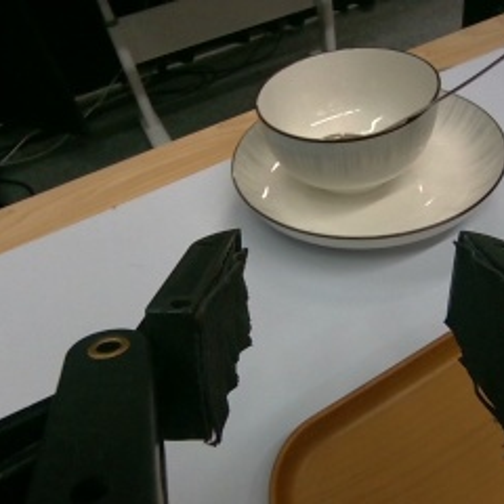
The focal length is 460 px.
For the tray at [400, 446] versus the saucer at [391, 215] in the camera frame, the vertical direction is down.
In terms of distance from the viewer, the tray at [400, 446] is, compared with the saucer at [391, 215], closer.
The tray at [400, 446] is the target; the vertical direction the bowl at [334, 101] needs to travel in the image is down.
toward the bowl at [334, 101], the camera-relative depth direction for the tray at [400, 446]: farther
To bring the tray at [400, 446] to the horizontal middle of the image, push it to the left.
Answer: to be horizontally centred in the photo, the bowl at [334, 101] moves left.
